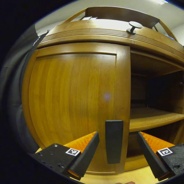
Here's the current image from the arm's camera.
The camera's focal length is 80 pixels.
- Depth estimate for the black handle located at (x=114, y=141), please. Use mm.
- about 137 millimetres
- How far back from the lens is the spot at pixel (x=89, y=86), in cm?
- about 16 centimetres
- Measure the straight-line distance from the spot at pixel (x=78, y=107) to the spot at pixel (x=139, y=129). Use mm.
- about 148 millimetres
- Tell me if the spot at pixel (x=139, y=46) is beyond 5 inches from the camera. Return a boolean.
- true
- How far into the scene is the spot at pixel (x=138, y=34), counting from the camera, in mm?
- about 151 millimetres
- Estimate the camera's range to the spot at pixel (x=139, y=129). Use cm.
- about 15 centimetres
